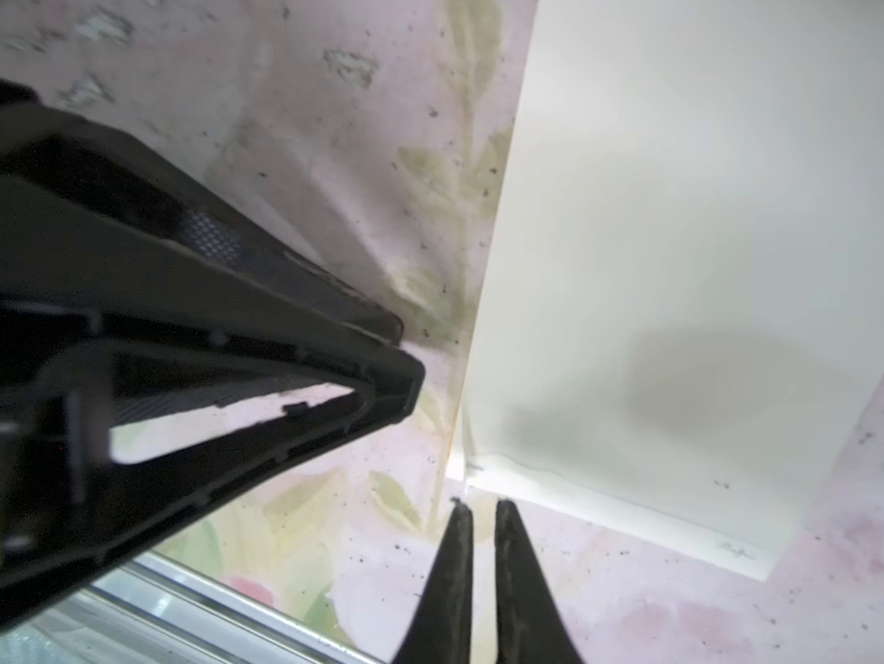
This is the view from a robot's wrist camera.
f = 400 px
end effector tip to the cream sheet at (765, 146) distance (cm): 10.3
